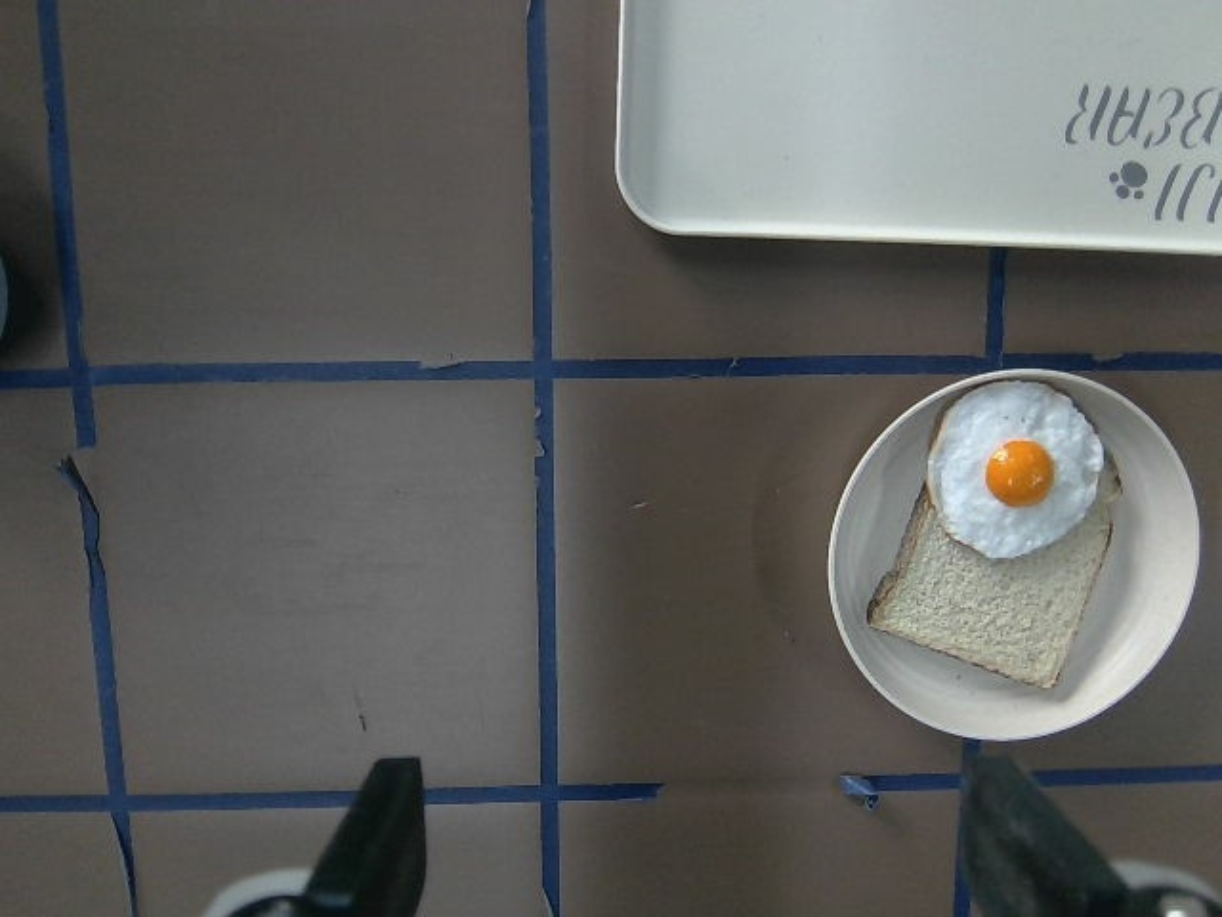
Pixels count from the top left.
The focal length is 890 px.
In the real world, how wide is the orange yolk? A rough figure will do. Reply in plain English.
About 0.03 meters.
Where along the depth axis is the bread, counting from the camera? A rough figure will do. Reply in plain English.
The bread sits about 0.47 meters away.
Find the distance between the orange yolk and the camera. A rough figure will do. Reply in plain English.
About 0.44 meters from the camera.
